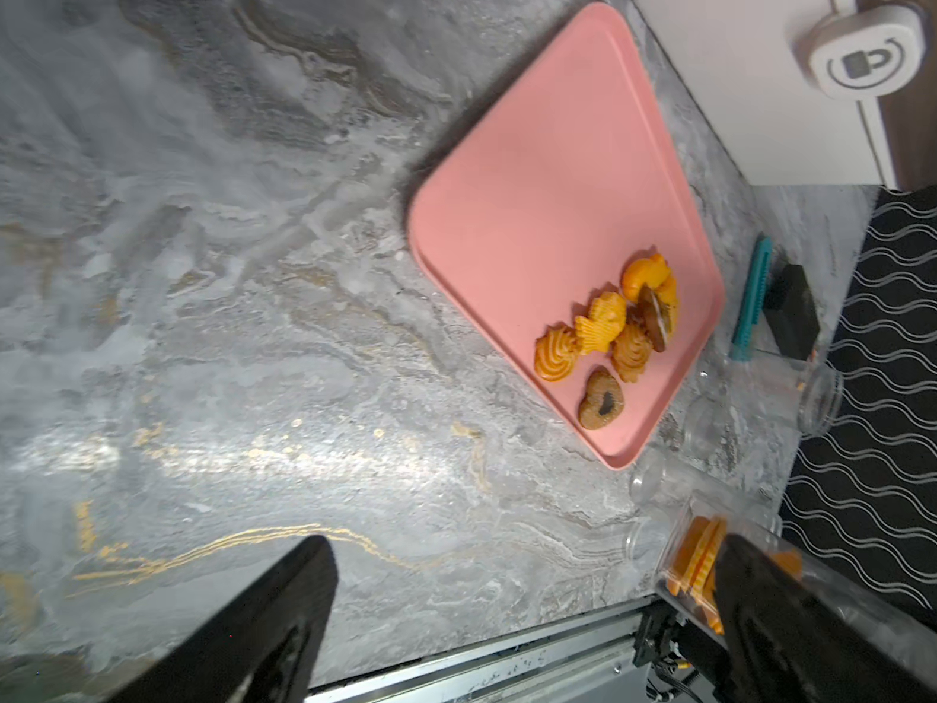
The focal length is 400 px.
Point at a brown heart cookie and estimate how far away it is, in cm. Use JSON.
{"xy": [601, 406], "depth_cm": 34.0}
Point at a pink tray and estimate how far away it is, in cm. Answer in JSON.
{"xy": [557, 194], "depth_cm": 28.1}
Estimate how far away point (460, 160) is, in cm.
23.6
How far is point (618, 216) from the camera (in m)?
0.32
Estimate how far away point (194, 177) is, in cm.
17.2
